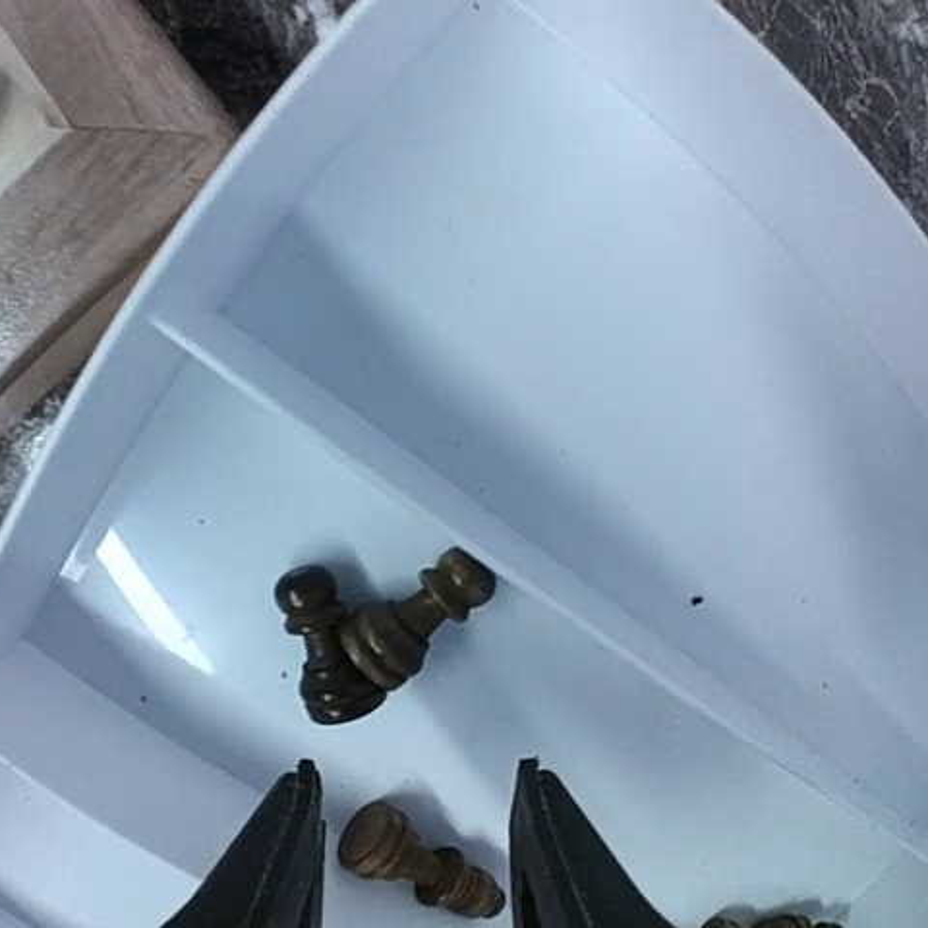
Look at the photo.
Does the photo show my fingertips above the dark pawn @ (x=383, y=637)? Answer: No.
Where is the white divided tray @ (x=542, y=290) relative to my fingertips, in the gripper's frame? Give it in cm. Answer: 2.1 cm right, 6.7 cm up, 5.1 cm forward.
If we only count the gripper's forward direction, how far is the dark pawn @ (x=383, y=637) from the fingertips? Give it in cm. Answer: 2.5 cm.
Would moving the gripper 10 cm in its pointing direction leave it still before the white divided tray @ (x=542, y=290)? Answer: No.
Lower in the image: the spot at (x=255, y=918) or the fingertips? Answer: The spot at (x=255, y=918).
